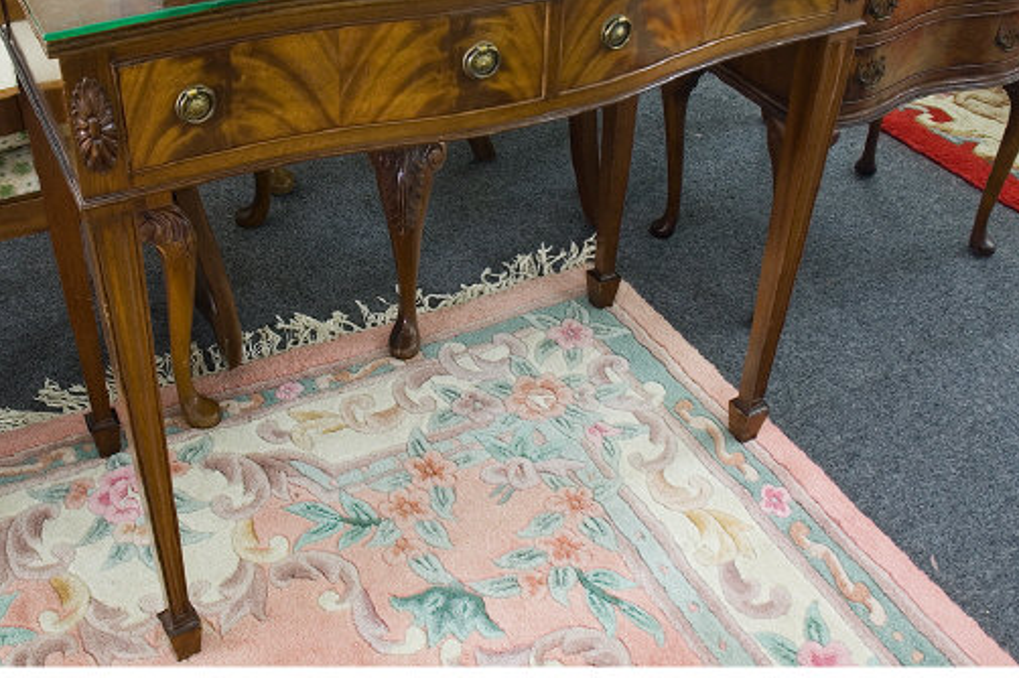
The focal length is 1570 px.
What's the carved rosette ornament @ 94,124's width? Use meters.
About 0.050 m
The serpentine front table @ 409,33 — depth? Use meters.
About 1.817 m
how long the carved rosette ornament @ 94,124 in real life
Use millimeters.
About 100 mm
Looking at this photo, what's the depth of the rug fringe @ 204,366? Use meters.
About 2.672 m
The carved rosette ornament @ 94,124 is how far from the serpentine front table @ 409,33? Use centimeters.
About 37.5 cm
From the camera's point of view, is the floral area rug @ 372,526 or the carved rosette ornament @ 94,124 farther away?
The floral area rug
